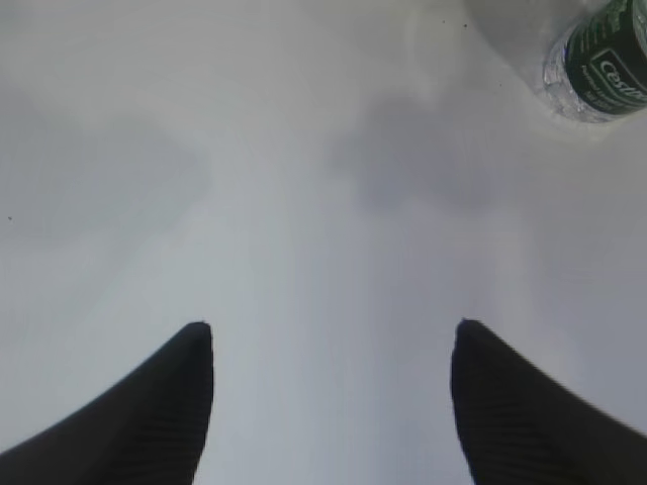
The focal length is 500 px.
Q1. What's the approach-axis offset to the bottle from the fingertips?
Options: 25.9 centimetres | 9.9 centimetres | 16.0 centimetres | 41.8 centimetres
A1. 16.0 centimetres

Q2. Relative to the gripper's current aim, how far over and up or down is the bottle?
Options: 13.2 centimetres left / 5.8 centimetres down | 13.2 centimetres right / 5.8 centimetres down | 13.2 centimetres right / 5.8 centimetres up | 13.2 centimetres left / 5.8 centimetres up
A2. 13.2 centimetres right / 5.8 centimetres up

